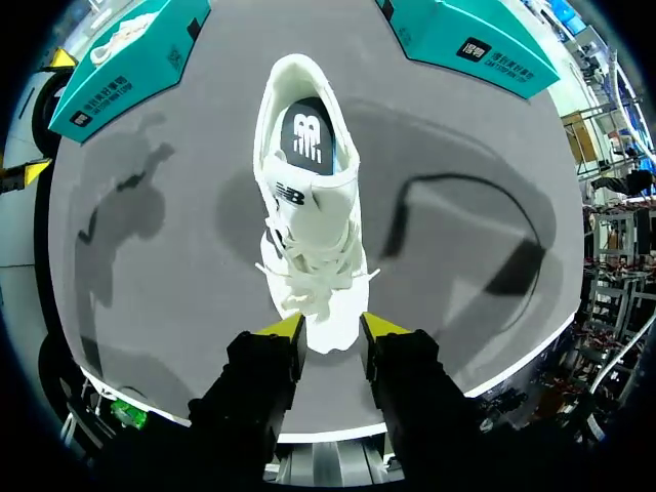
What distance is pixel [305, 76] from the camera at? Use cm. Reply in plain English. Relative to the camera, pixel [305, 76] sits at a depth of 15.2 cm.
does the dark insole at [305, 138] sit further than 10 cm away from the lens yes
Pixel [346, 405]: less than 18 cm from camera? no
